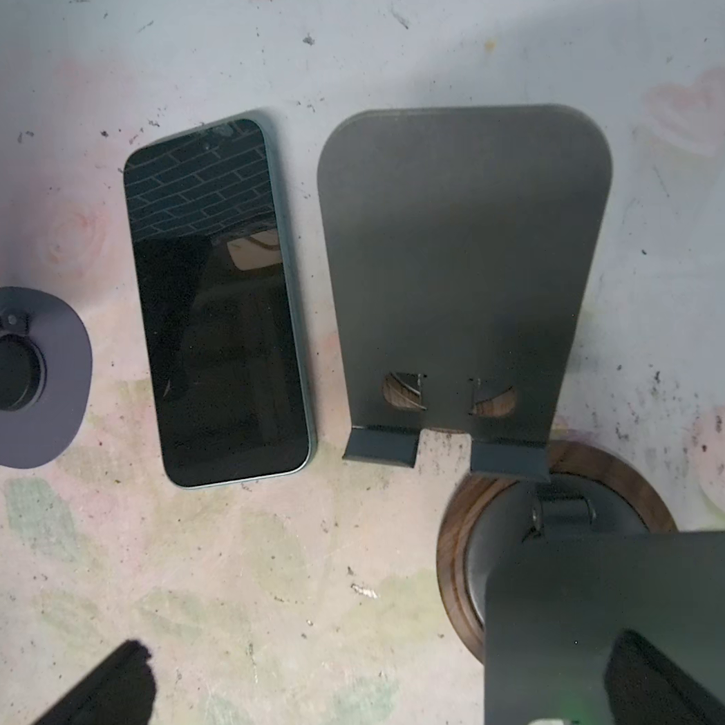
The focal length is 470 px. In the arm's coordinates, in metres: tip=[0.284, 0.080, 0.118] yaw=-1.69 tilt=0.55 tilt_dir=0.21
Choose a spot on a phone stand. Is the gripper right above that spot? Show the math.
Phone stand: pixel (460, 197)
Where the gripper would land: (417, 533)
Offset right in the image ≈ 0.019 m
Offset up in the image ≈ 0.095 m
Image right, in the arm's axes = (cos(yaw), sin(yaw)) = (cos(-1.69), sin(-1.69)) = (-0.119, -0.993)
Image up, in the arm's axes = (-sin(yaw), cos(yaw)) = (0.993, -0.119)
Move = offset right * image right + offset up * image up = 0.019 * (-0.119, -0.993) + 0.095 * (0.993, -0.119) = (0.092, -0.030) m
New position = tip + move = (0.284, 0.080) + (0.092, -0.030) = (0.376, 0.050) m
Length of the move = sqrt(0.092^2 + (-0.030)^2) = 0.097 m
Lined up (within 0.02 m)? 0.097 >= 0.02, so no
